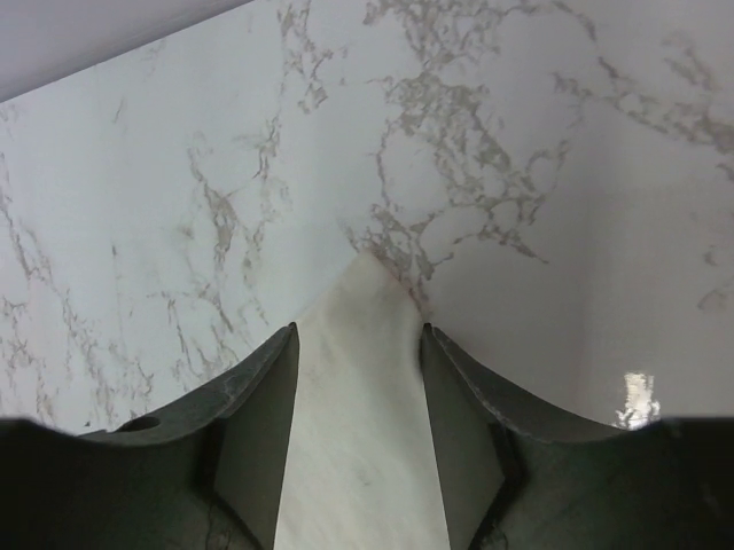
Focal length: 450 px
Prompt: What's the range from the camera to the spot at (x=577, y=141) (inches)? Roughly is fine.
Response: 5

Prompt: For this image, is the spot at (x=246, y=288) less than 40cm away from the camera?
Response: yes

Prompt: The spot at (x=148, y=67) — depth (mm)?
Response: 202

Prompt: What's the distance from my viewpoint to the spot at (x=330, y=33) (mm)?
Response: 162

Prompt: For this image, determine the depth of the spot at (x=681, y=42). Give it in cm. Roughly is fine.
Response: 12

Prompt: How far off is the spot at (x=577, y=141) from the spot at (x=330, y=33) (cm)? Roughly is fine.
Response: 9

